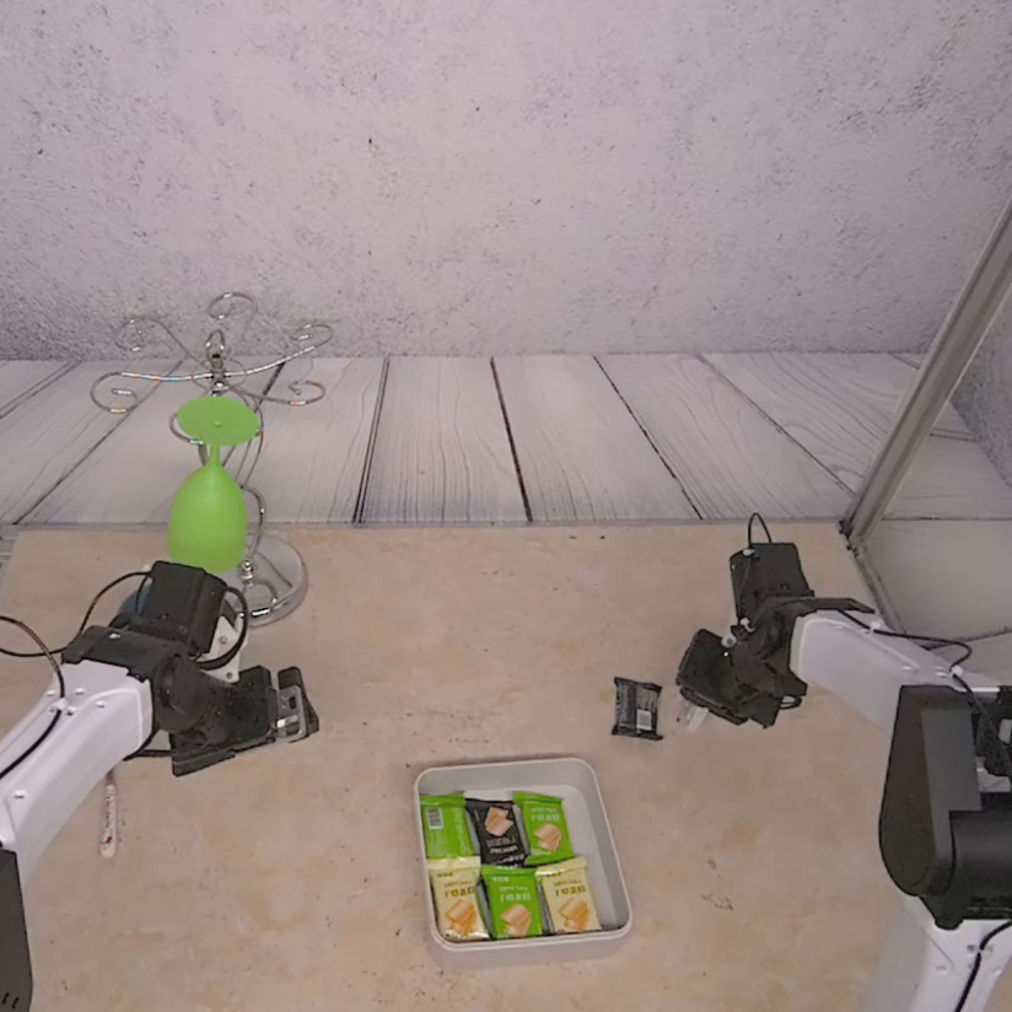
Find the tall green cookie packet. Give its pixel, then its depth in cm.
(450, 834), 92.0 cm
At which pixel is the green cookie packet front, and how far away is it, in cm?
(515, 894), 88.1 cm
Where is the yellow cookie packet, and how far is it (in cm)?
(456, 884), 88.5 cm
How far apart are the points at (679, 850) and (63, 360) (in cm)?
87.0
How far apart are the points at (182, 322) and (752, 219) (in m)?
0.620
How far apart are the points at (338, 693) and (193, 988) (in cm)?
35.6
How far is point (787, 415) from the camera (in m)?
1.144
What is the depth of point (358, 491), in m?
1.238
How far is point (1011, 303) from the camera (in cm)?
98.7
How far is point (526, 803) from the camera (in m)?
0.962
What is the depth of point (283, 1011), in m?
0.846
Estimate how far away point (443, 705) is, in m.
1.060
